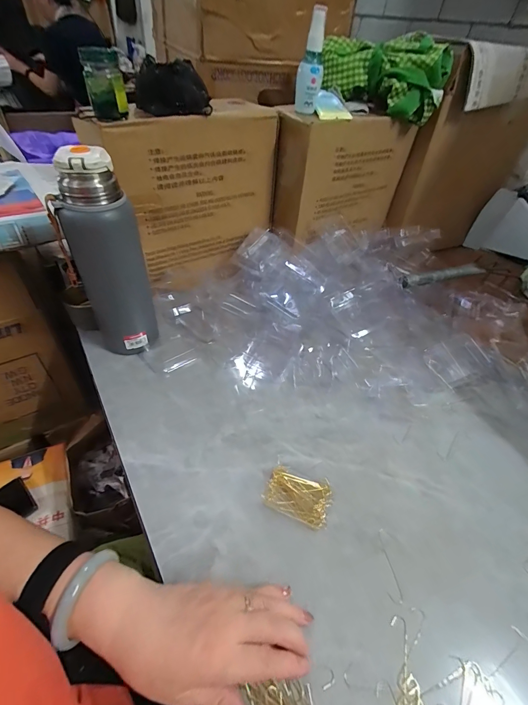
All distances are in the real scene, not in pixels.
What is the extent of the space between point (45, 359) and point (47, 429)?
21.4 centimetres

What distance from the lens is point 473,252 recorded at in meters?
0.902

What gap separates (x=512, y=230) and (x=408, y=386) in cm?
64.8

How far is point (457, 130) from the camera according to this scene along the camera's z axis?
25.46 inches

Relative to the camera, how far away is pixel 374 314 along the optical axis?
55.1 cm

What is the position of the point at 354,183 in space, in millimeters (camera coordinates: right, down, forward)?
(174, -325, 626)

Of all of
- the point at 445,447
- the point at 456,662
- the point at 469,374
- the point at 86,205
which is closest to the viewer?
the point at 456,662

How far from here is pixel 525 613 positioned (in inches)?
12.14

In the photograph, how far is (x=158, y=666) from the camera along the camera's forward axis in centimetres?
22.8

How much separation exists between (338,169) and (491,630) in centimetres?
64.5

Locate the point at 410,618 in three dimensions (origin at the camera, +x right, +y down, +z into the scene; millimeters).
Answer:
(134, 244, 299)

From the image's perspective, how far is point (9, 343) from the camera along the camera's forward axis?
578 mm

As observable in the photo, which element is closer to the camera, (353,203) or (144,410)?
(144,410)

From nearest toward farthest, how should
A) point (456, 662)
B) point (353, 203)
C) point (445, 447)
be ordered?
point (456, 662) → point (445, 447) → point (353, 203)

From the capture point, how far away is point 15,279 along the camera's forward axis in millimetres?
534

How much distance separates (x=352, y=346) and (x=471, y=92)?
49.6 cm

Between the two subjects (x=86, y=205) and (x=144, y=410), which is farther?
(x=144, y=410)

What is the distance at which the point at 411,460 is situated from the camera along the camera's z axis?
412 mm

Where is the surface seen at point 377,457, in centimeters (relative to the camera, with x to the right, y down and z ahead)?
(14.3, 13.2, 41.0)

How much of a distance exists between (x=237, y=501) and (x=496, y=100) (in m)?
0.836

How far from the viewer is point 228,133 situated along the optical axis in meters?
0.495

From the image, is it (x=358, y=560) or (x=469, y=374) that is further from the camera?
(x=469, y=374)

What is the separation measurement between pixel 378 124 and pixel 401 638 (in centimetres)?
71.4
